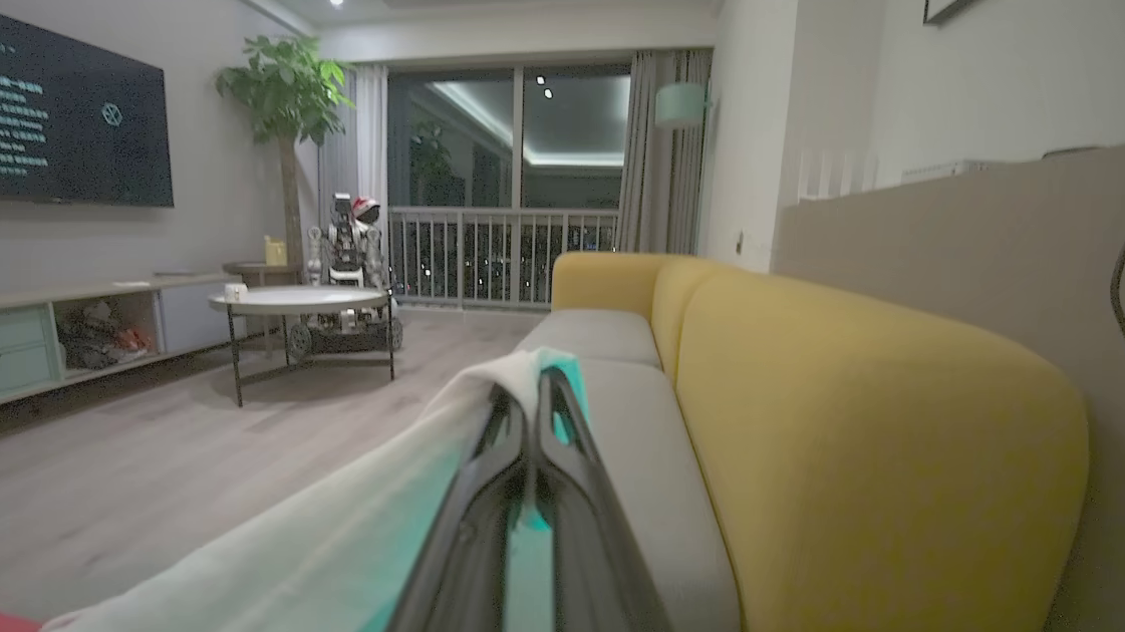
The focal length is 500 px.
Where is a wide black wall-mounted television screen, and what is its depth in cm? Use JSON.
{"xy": [22, 98], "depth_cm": 177.2}
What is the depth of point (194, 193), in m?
2.628
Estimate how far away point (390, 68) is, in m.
3.463
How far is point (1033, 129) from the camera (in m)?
0.899
